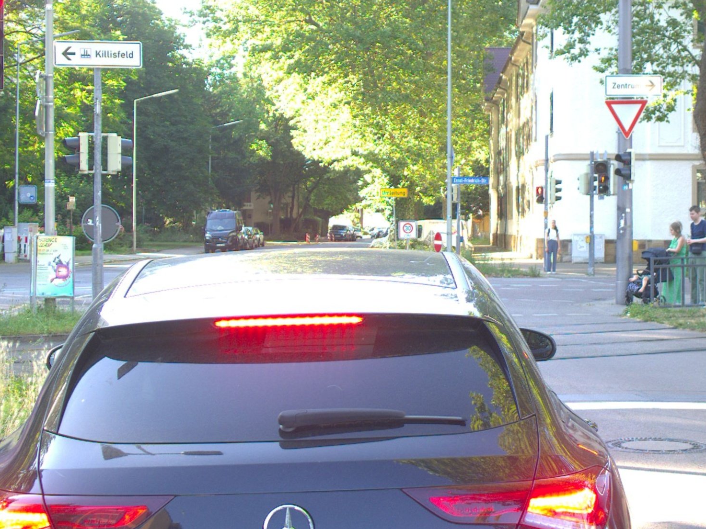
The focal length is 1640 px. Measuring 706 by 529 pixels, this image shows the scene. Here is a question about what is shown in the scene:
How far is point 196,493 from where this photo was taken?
12.2 ft

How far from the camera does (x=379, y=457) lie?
3.74 meters

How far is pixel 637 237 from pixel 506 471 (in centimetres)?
5556

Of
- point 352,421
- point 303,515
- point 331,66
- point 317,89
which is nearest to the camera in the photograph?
point 303,515

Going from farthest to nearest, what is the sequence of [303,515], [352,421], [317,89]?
[317,89]
[352,421]
[303,515]

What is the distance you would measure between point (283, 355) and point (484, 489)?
73 centimetres

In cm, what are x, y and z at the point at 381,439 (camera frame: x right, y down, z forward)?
(7, 40, 376)

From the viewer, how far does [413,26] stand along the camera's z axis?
61999 mm

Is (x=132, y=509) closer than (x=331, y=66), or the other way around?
(x=132, y=509)

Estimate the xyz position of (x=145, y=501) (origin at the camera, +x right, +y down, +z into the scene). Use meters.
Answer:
(-0.46, 0.52, 3.64)

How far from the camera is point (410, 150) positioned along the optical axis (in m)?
62.9

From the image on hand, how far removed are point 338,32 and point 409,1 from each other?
3690mm

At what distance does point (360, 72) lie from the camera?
65.9m

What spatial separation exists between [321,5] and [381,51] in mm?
3072

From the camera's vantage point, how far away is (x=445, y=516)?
3.68 m

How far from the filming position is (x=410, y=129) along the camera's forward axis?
65408 mm

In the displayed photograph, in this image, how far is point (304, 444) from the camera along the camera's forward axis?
3.77m

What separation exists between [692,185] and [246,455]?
55.8 metres

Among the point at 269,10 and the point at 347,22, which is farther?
the point at 269,10

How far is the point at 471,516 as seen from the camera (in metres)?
3.66

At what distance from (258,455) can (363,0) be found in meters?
64.3

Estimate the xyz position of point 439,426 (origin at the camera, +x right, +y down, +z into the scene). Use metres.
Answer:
(0.21, 0.39, 3.93)

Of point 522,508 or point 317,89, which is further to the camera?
point 317,89
